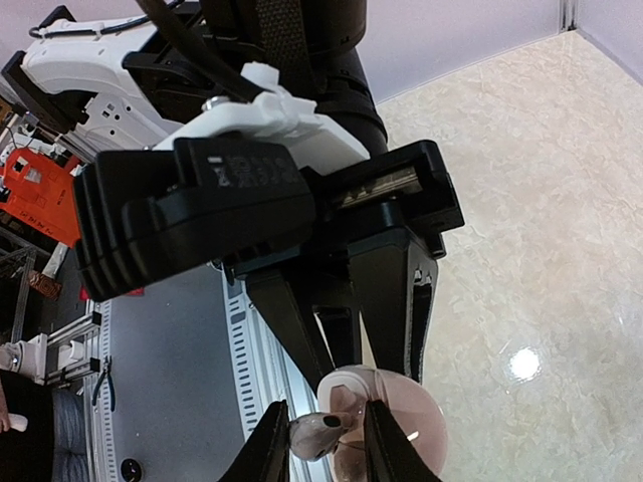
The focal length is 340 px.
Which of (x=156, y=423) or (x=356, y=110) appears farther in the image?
(x=156, y=423)

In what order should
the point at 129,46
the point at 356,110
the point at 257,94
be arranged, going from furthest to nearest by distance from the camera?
the point at 129,46 > the point at 356,110 > the point at 257,94

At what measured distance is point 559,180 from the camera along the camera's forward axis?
1.305ft

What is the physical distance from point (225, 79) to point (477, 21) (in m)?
0.665

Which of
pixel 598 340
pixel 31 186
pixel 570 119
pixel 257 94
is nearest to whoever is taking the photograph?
pixel 257 94

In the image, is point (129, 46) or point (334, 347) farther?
point (129, 46)

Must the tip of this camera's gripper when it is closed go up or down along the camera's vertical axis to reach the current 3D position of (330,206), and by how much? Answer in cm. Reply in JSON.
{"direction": "up", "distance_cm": 6.4}

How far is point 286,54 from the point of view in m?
0.130

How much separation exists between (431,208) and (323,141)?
0.048 meters

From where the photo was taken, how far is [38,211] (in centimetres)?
52.6

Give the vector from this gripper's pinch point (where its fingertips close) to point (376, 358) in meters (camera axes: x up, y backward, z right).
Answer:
(0.012, -0.017, 0.017)

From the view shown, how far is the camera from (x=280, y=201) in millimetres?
73

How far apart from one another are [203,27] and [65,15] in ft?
0.722

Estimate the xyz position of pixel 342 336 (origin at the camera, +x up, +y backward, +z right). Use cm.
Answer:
(-4.5, -15.5, 0.9)

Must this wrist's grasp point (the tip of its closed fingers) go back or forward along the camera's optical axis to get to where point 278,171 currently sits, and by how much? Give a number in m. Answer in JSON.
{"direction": "back", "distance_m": 0.018}

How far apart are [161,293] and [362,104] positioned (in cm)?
59.2

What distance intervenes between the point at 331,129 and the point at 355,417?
0.293 feet

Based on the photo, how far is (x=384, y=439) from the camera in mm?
70

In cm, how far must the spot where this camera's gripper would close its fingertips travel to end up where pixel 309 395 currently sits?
35.5

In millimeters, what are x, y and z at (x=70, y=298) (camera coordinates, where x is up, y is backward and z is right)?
(-483, -2256, -2064)

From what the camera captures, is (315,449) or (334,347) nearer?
(315,449)

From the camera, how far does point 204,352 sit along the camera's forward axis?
0.511m

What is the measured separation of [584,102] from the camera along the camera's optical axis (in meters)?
0.423

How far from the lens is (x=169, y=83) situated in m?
0.170

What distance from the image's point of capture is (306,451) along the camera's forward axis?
0.261ft

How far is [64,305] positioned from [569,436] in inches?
124.58

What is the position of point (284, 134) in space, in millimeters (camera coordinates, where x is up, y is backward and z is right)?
(26, -81, -9)
